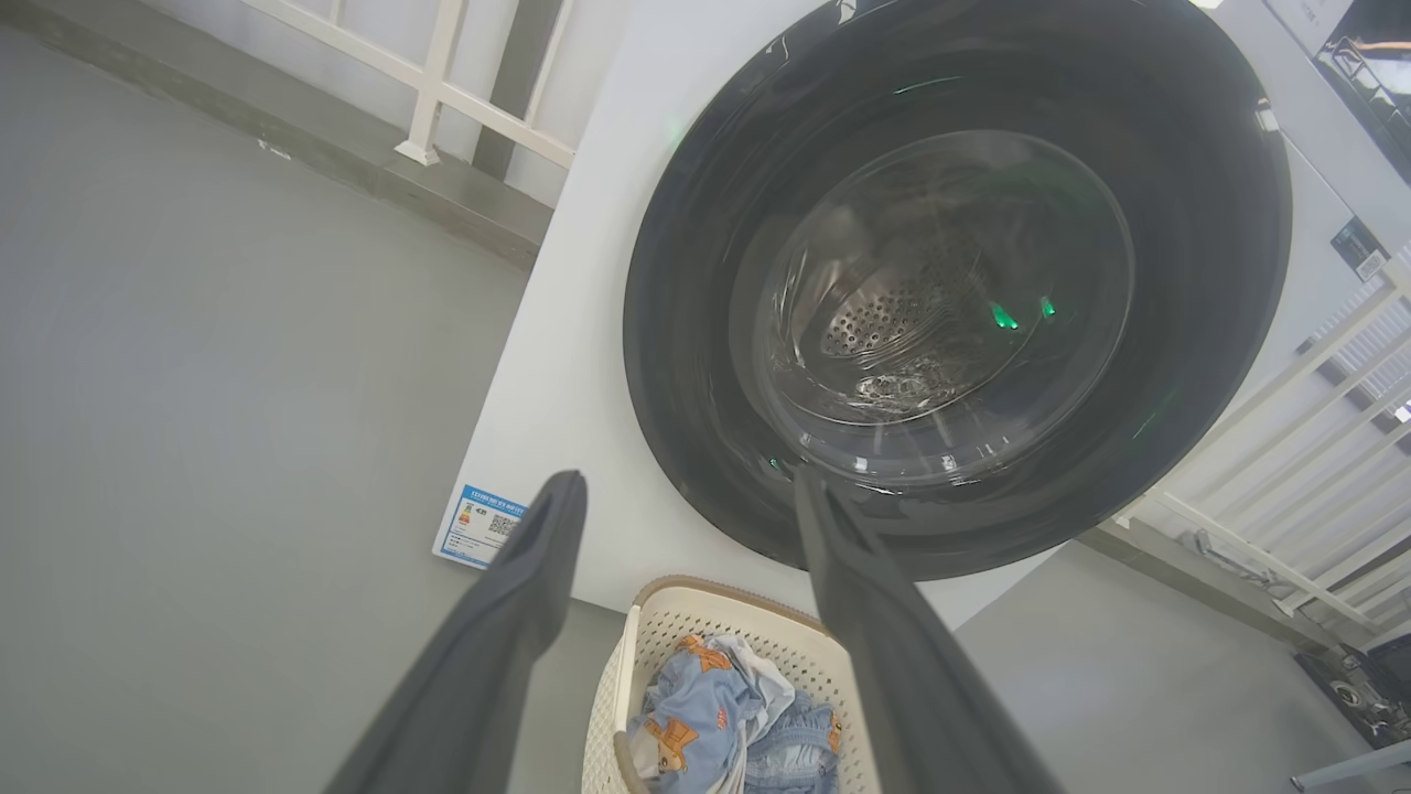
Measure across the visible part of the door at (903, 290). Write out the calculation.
True span ≈ 46.1 cm
Opposite edges: (626, 290), (1280, 290)
Span in the image = 1280 - 626 = 654 px
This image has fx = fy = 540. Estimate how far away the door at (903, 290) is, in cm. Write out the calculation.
Depth = focal length · true span / span in the image = 540 · 46.1 / 654 = 38.1 cm
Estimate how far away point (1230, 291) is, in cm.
37.1
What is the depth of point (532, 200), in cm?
120.0
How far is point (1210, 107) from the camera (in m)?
0.303
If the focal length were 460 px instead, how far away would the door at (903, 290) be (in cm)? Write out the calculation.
Depth = focal length · true span / span in the image = 460 · 46.1 / 654 = 32.4 cm
